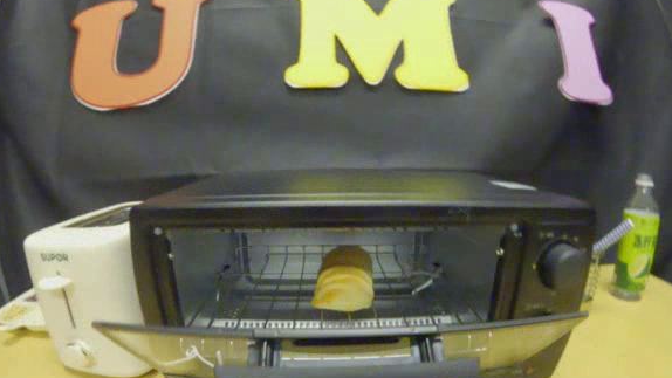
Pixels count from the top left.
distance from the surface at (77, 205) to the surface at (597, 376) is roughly 81.8cm
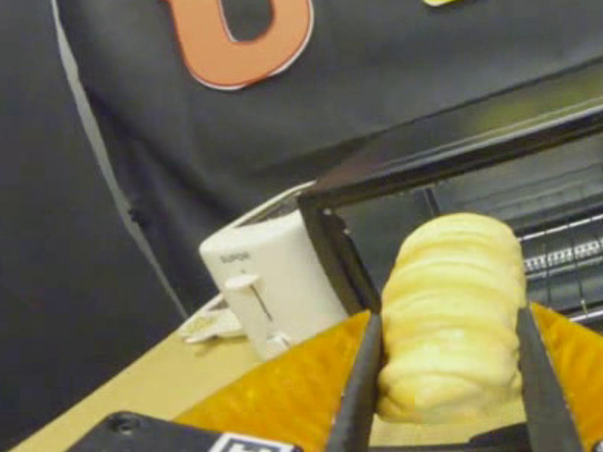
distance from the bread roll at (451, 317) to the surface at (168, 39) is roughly 88.8cm
